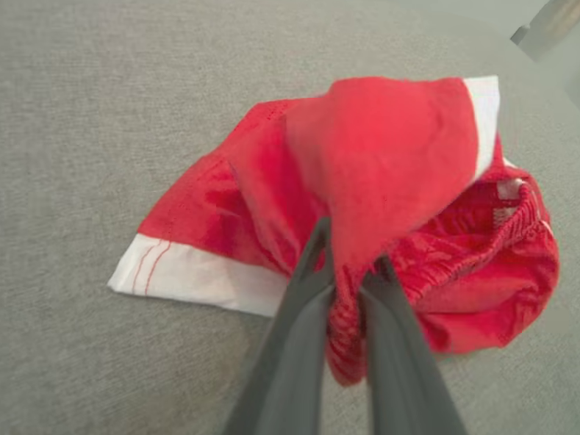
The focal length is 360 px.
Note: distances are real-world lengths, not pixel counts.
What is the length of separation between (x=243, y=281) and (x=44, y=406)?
0.276ft

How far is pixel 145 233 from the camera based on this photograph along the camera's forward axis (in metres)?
0.171

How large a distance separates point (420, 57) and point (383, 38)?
0.143ft

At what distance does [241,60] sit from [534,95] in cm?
37.7

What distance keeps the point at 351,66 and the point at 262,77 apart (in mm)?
89

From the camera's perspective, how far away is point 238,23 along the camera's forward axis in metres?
0.285

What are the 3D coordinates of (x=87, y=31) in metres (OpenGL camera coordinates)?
(-0.124, 0.115, -0.230)

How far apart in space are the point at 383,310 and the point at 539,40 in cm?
240.3

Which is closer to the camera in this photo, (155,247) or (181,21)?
(155,247)

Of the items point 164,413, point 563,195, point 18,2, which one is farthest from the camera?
point 563,195

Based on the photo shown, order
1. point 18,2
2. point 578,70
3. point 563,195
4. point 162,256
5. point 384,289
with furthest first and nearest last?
1. point 578,70
2. point 563,195
3. point 18,2
4. point 162,256
5. point 384,289

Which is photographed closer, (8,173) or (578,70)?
(8,173)

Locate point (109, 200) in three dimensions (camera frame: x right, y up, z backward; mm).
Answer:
(-83, 8, -177)

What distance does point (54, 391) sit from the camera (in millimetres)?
137

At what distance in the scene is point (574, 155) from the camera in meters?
0.368

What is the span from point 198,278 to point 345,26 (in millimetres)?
294

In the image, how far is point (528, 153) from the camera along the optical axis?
1.077 feet

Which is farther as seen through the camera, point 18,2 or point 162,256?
point 18,2

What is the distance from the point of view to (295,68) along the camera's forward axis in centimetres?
27.2

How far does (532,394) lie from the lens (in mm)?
206

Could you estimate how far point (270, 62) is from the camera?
26.7 centimetres

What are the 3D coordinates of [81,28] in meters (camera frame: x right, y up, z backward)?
(-0.128, 0.117, -0.230)

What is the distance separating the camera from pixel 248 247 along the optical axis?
180mm
